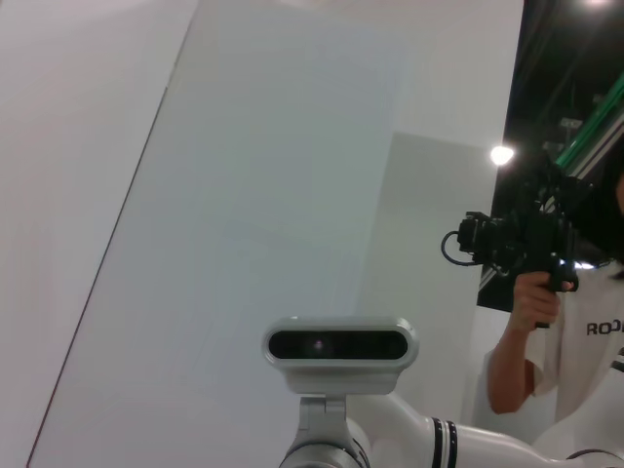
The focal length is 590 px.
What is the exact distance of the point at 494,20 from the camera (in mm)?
2410

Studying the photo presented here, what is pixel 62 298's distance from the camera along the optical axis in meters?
0.80

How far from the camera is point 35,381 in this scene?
0.78 m

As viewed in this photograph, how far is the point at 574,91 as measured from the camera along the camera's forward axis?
16.551ft

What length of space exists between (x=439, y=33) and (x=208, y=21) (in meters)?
1.56

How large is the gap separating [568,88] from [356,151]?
15.230 feet

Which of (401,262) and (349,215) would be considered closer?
(349,215)

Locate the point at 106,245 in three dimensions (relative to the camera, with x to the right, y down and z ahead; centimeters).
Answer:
(-29.8, 1.3, 89.6)

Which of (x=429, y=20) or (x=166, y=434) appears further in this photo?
(x=429, y=20)

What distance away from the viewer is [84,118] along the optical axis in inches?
29.99

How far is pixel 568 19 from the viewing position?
4.18 metres

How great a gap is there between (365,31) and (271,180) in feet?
1.13

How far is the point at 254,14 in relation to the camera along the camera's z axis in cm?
106.5

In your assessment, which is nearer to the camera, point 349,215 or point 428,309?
point 349,215

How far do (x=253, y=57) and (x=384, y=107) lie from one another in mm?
245

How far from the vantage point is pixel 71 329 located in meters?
0.84

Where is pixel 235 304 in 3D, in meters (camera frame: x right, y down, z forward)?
(-0.106, 0.103, 0.895)

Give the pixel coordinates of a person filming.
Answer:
(532, 292)
